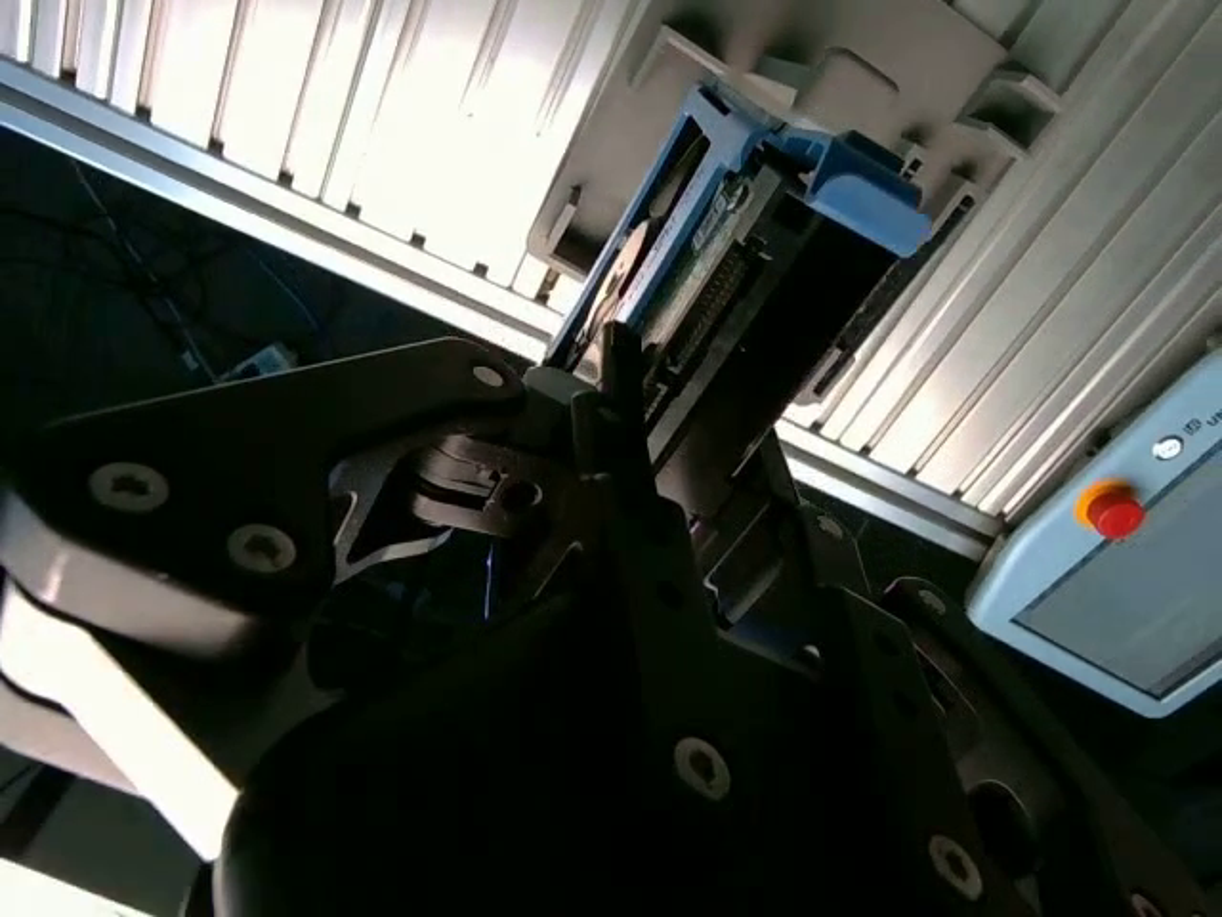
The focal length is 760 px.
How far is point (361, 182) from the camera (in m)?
0.42
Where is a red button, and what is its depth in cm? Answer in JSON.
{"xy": [1114, 511], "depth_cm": 46.7}
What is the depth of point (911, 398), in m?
0.49
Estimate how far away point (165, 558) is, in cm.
6.5
